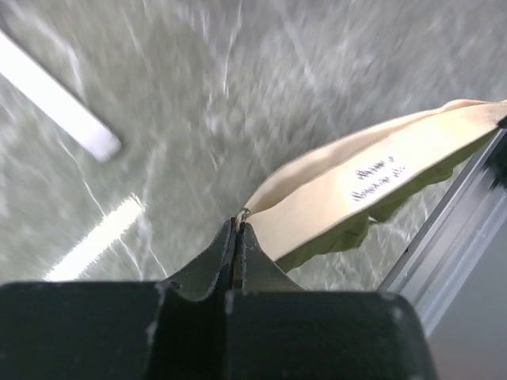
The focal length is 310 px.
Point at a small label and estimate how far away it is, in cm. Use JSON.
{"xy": [374, 180], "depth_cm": 21.3}
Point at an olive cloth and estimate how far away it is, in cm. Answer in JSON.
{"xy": [312, 209], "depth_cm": 18.3}
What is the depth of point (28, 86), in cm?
29.5
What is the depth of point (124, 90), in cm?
33.5
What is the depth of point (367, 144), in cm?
22.5
